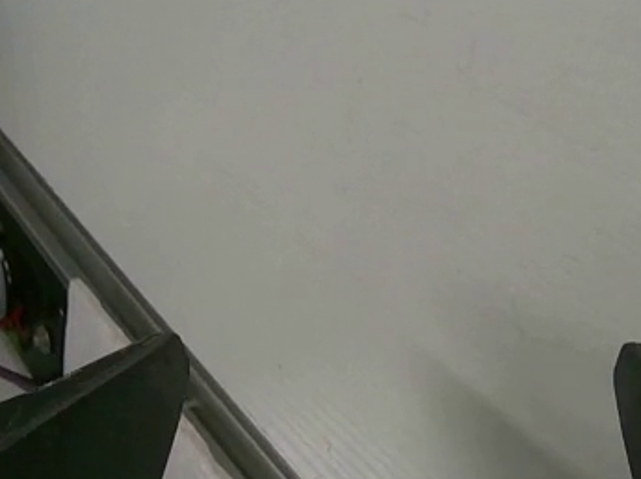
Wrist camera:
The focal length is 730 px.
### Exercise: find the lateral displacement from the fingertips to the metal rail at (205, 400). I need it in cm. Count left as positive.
9.8

